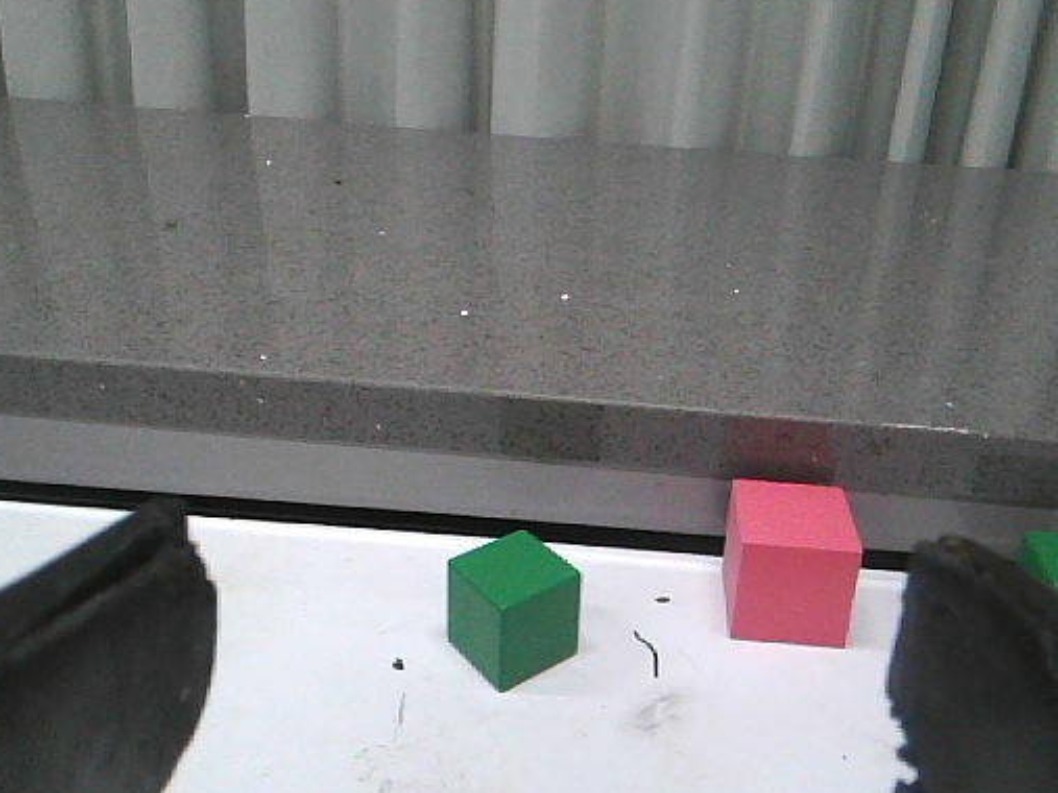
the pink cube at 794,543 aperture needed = 2.7 inches
